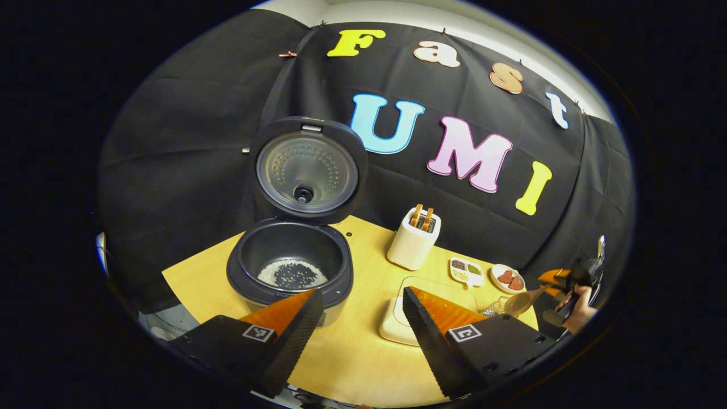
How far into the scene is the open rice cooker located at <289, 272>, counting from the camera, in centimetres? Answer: Approx. 36.4 cm.
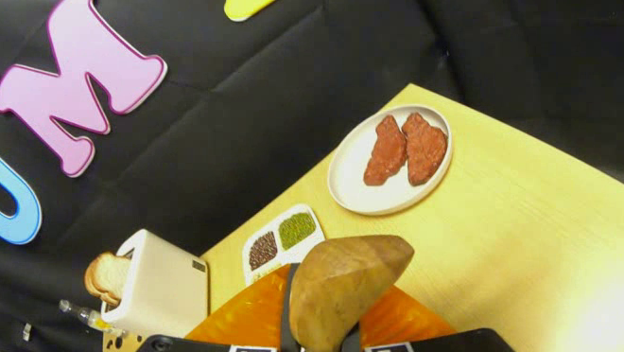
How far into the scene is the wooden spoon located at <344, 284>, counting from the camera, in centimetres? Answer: Approx. 7.9 cm.
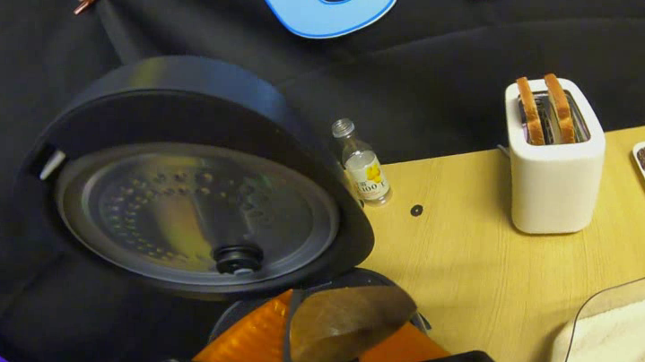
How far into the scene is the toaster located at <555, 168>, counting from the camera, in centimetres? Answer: Approx. 24.7 cm.
